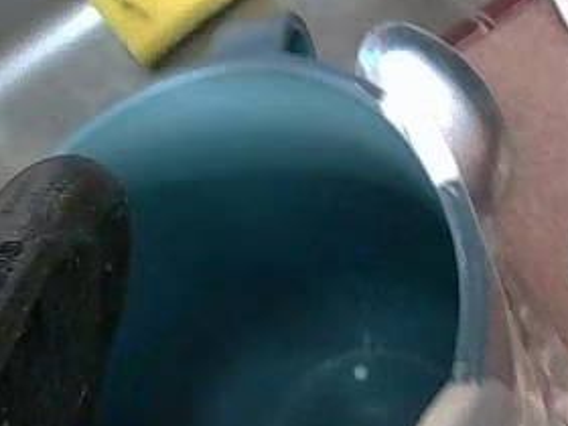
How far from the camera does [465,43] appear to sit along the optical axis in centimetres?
23.3

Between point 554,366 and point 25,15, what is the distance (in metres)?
0.443

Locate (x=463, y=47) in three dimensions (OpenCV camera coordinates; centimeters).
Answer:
(5.2, -4.8, 23.3)

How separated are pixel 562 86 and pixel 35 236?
0.171 meters

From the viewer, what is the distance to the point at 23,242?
0.077 m

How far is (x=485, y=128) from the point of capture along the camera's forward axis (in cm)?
20.4

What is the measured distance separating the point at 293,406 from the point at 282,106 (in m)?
0.092

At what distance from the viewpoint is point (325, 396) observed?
19.6 cm

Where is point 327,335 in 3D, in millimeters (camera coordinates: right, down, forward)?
(10, 28, 190)

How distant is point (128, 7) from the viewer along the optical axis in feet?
1.668

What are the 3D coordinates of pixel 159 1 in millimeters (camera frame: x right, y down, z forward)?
(-79, -133, 505)

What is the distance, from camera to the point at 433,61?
20.5 centimetres

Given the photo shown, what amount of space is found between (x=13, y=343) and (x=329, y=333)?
0.128 metres

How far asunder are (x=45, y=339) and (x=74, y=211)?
0.69 inches

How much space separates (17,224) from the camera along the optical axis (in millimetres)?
81

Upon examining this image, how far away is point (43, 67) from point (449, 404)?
49.8cm

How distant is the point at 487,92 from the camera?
0.694 ft

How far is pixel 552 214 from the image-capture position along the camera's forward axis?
0.199 metres
